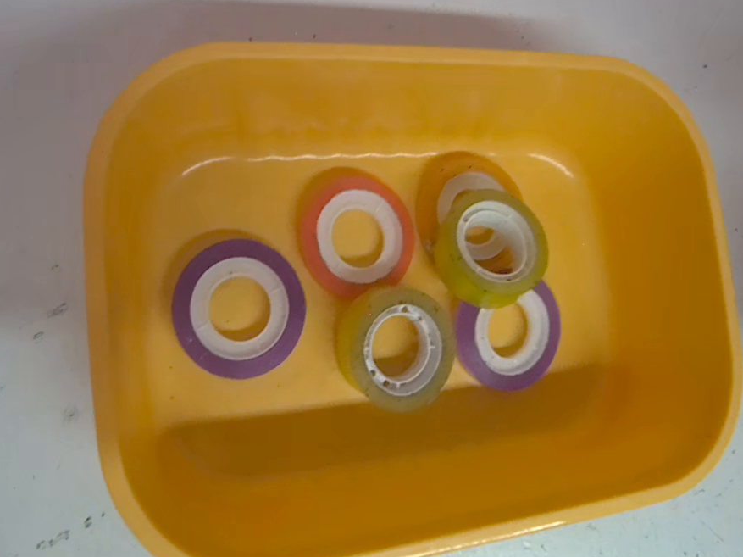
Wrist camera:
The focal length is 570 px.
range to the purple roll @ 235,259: 24.2 centimetres.
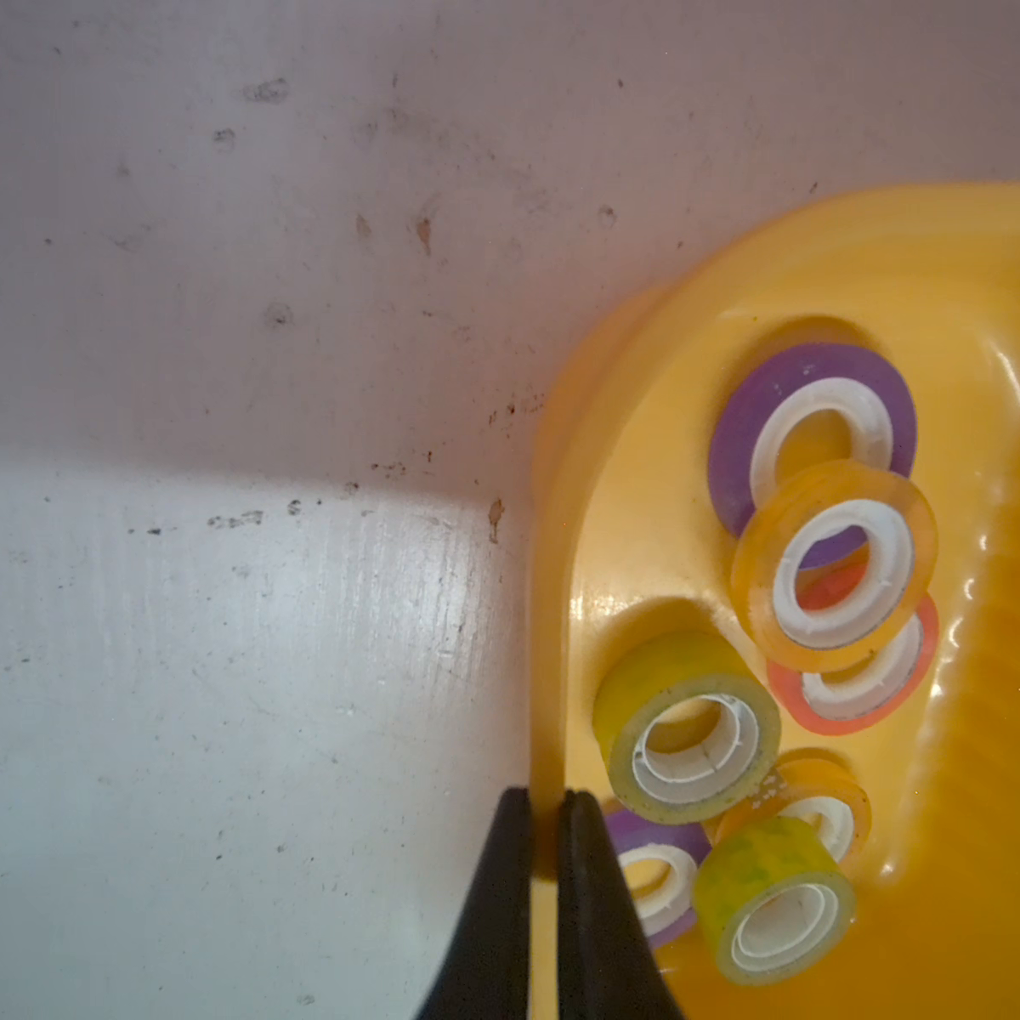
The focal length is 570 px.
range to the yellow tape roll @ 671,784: 16.2 centimetres.
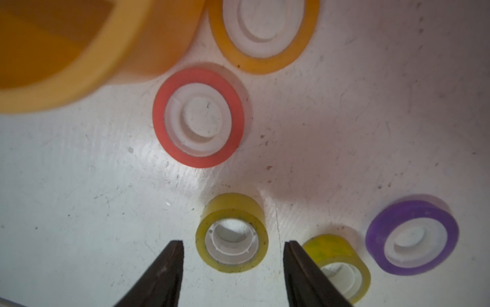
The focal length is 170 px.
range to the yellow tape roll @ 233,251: 12.4 centimetres.
